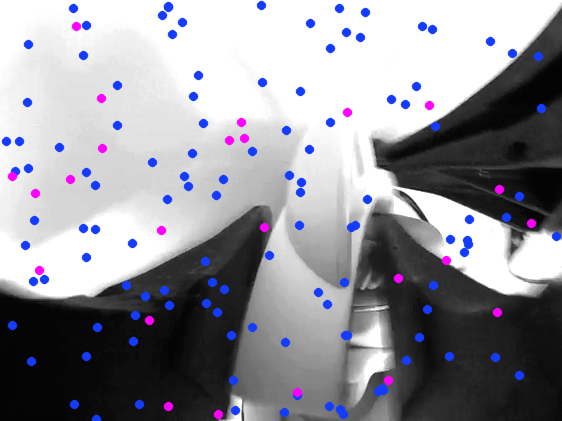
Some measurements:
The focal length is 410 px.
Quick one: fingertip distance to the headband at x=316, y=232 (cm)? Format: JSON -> {"estimate_cm": 3.0}
